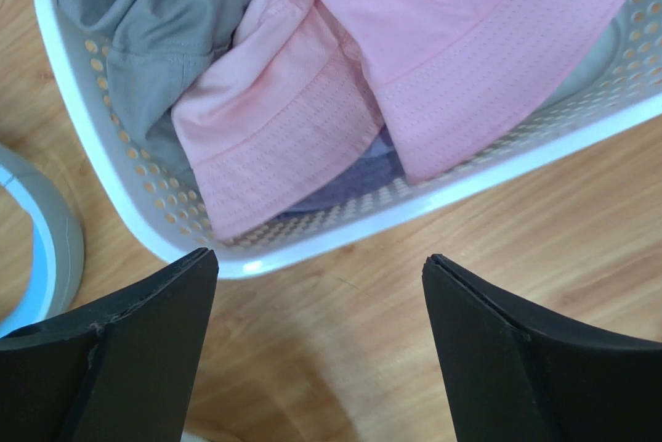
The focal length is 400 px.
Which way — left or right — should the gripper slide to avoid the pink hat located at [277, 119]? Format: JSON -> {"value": "right"}
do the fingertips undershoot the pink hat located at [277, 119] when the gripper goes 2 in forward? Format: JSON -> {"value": true}
